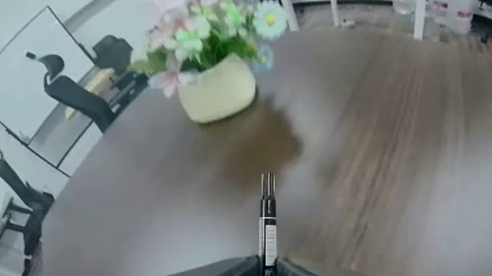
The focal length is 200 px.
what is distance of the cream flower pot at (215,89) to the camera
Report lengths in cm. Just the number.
27.1

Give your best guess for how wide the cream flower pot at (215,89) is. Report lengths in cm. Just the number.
7.9

